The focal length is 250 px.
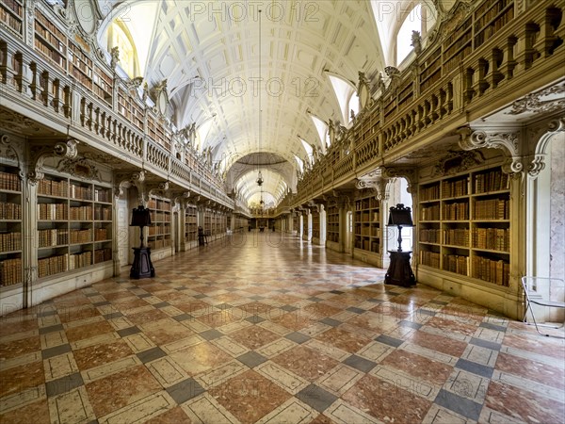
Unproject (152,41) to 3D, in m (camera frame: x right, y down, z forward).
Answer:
(-4.46, -5.81, 8.41)

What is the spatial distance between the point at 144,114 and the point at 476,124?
26.8ft

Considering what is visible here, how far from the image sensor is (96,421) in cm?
173

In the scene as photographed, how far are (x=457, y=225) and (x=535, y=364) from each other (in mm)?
3421

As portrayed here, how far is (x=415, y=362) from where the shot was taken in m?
2.52

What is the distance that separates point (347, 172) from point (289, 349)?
6.82 m

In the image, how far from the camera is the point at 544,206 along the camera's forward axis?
11.9ft

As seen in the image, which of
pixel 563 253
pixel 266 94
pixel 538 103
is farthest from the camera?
pixel 266 94

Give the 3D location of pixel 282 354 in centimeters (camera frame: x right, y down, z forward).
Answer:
(-1, 153, 264)

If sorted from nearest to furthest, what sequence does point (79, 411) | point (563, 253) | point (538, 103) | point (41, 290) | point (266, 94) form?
point (79, 411) → point (538, 103) → point (563, 253) → point (41, 290) → point (266, 94)

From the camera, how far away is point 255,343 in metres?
2.90

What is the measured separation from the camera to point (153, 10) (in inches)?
315

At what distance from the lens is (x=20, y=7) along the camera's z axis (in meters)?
3.57

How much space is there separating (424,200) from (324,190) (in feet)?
18.4

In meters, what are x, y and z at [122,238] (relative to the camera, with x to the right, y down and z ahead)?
(-5.54, 0.93, 8.54)

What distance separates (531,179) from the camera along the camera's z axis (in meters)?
3.64

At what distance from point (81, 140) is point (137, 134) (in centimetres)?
211

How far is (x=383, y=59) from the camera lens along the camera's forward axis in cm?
827

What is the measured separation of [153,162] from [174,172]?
2.07 meters

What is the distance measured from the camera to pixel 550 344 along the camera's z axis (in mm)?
2930

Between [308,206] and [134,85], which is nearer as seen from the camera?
[134,85]

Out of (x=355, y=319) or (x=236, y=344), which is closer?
(x=236, y=344)

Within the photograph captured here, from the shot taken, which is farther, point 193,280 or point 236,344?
point 193,280
